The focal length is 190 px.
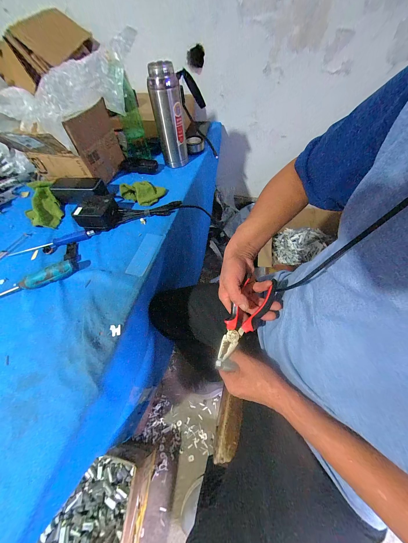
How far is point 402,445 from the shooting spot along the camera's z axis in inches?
7.19

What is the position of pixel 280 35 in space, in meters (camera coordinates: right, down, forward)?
(0.218, -0.672, 0.536)

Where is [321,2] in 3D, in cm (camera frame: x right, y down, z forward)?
(31.0, -71.1, 49.7)

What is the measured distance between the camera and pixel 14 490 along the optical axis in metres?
0.23

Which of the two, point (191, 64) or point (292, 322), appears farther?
point (191, 64)

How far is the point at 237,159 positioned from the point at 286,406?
86.3cm

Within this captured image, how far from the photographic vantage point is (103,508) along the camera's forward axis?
1.962 ft

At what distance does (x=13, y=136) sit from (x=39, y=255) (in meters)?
0.28

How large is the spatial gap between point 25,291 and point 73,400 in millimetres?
239

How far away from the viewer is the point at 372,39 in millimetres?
522

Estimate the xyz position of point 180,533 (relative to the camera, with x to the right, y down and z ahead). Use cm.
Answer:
(-7.5, 82.6, 59.4)

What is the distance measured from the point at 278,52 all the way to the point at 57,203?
2.557 ft

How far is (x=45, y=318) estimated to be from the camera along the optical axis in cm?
34.2

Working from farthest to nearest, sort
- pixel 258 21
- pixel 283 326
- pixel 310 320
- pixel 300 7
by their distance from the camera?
pixel 258 21 → pixel 300 7 → pixel 283 326 → pixel 310 320

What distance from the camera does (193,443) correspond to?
709 mm

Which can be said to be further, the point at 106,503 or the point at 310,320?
the point at 106,503

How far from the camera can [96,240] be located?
17.24 inches

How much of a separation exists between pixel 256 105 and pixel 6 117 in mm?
794

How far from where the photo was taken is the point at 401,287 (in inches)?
6.70

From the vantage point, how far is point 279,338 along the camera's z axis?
31.5cm

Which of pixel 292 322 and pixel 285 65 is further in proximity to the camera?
pixel 285 65

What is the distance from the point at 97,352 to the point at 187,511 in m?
0.71

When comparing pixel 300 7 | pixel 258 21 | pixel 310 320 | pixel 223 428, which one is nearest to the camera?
pixel 310 320
